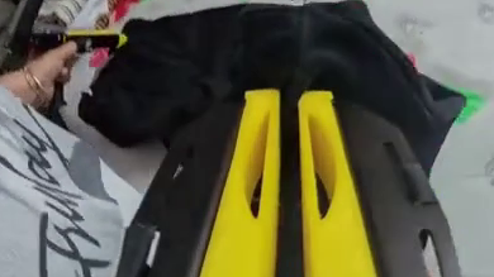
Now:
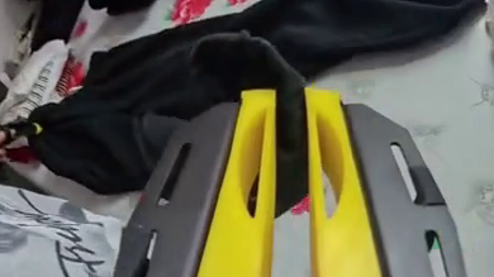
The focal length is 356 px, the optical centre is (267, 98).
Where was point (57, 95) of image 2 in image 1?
[106, 4]
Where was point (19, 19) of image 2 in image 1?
out of view
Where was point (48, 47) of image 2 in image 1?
out of view
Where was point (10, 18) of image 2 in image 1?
out of view
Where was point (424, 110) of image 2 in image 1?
out of view
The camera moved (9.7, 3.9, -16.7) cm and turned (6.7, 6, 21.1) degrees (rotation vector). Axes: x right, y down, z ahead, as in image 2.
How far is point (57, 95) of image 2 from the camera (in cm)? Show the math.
In image 1: (106, 4)
Lens distortion: too large to triangulate
Depth by eye ≈ 99.6 cm
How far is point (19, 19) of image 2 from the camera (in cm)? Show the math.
In image 1: out of view, so can't triangulate
Depth by eye ≈ 153.9 cm
